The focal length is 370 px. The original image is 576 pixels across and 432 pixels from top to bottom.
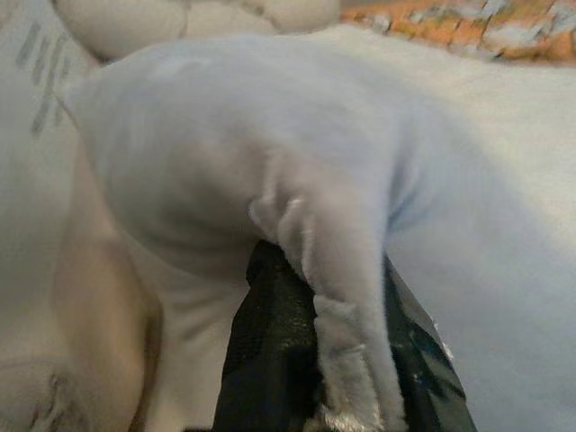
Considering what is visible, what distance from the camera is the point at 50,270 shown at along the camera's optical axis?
263 mm

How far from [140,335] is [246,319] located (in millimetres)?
251

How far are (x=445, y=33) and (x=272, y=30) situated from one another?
42.9 cm

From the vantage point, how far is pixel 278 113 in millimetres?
77

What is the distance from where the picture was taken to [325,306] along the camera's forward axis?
0.061m

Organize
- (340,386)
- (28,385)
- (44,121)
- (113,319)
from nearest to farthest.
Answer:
(340,386)
(28,385)
(113,319)
(44,121)

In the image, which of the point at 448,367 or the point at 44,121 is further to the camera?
the point at 44,121

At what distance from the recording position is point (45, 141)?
346mm

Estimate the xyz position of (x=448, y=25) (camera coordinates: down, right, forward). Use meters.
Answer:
(-0.475, 0.391, 0.916)

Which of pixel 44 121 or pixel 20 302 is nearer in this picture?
pixel 20 302

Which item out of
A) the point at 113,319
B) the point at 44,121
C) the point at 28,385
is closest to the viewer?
the point at 28,385

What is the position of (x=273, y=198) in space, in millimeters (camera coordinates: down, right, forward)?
(-3, -3, 67)

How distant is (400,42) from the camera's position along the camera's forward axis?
0.869m

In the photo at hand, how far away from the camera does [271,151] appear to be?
0.069 metres

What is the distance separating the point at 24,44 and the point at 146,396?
1.355ft

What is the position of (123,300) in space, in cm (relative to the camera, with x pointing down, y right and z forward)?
(6.7, -13.4, 29.7)

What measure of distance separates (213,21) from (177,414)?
2.964 feet

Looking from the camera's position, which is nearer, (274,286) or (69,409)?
(274,286)

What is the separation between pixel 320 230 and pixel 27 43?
528 millimetres

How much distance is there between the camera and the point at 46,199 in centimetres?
29.9

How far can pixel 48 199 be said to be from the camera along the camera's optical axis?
30.2 cm

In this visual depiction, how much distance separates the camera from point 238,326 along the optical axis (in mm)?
64

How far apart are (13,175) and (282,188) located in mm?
284
